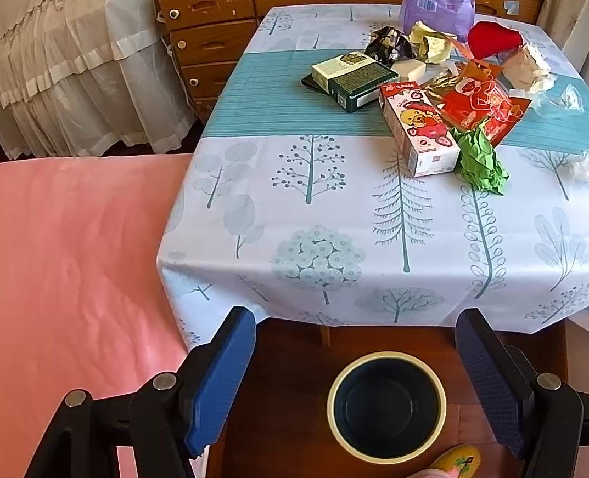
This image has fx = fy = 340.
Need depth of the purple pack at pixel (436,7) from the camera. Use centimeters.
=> I'd estimate 44.0 centimeters.
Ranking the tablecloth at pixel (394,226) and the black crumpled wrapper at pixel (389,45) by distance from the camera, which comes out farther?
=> The more distant is the black crumpled wrapper.
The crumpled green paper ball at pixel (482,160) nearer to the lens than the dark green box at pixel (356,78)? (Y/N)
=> Y
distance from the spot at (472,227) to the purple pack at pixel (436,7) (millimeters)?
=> Around 413 millimeters.
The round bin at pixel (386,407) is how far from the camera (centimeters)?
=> Looks like 77.5 centimeters.
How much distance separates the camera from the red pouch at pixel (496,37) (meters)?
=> I'd estimate 0.374 meters.
